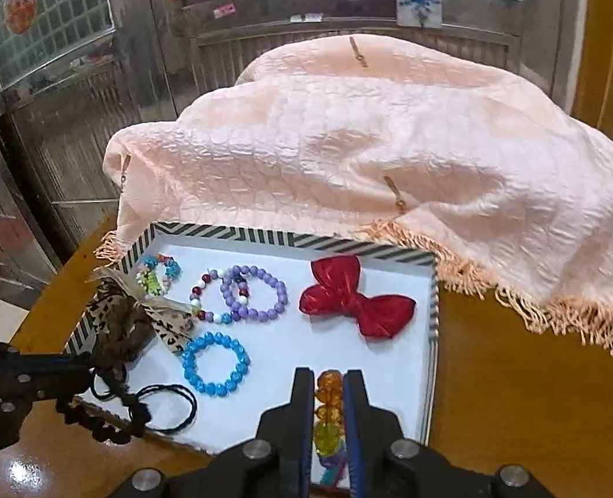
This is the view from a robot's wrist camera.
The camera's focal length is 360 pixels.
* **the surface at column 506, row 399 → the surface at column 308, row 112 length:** 0.393 m.
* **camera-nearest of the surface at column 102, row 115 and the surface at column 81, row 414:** The surface at column 81, row 414.
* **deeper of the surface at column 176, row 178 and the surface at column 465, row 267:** The surface at column 176, row 178.
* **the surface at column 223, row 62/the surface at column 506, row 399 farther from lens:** The surface at column 223, row 62.
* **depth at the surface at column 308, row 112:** 0.436 m.
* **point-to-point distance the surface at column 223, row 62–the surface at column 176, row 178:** 0.339 m.
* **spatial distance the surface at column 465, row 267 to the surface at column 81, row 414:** 0.371 m.
